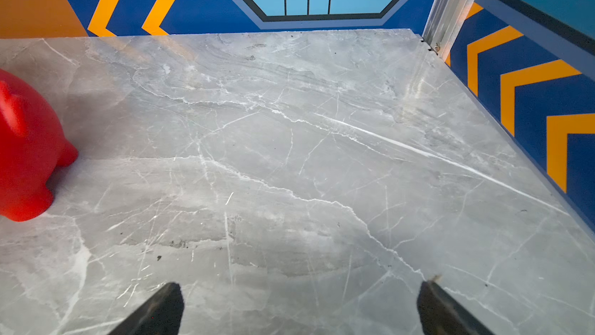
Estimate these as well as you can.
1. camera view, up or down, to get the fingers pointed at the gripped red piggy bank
It's up.
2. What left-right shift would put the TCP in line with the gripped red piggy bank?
Maybe 19.0 cm left.
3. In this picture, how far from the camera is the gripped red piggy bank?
The gripped red piggy bank sits about 15.9 cm away.
